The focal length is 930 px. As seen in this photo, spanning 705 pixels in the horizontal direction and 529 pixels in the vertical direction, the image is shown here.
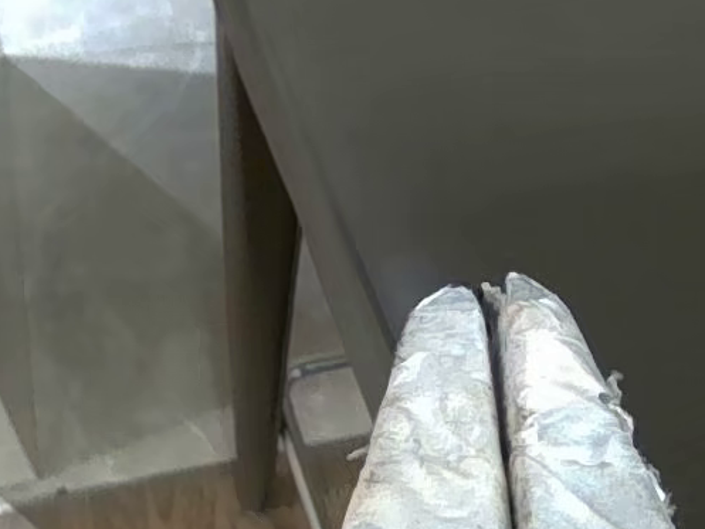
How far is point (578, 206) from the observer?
0.30 m

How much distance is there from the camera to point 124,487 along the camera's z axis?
83.0 cm

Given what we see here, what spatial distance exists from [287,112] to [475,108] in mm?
66

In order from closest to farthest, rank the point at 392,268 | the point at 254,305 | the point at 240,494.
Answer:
1. the point at 392,268
2. the point at 254,305
3. the point at 240,494

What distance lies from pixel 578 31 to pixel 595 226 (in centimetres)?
10.3

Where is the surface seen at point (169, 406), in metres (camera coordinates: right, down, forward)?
(-0.174, 0.137, 0.887)

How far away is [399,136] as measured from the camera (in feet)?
1.05

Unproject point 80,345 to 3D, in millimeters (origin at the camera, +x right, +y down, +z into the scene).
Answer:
(-268, 81, 924)

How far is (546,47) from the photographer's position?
35.7 cm

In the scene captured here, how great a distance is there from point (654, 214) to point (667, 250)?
15mm

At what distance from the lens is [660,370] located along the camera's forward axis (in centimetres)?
26.4

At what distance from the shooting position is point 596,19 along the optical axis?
37.1cm

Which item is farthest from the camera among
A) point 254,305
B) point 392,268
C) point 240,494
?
point 240,494

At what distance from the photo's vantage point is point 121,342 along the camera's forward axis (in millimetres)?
932

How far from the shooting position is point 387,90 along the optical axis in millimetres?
335

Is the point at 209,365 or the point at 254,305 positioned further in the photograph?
the point at 209,365

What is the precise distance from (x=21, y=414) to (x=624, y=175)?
24.47 inches

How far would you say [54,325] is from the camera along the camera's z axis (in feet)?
3.06

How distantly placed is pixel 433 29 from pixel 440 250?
0.370 ft

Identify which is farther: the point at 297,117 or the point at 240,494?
the point at 240,494

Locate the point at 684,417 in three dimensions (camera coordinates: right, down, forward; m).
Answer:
(0.095, 0.044, 0.256)

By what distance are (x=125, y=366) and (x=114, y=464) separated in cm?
10.9
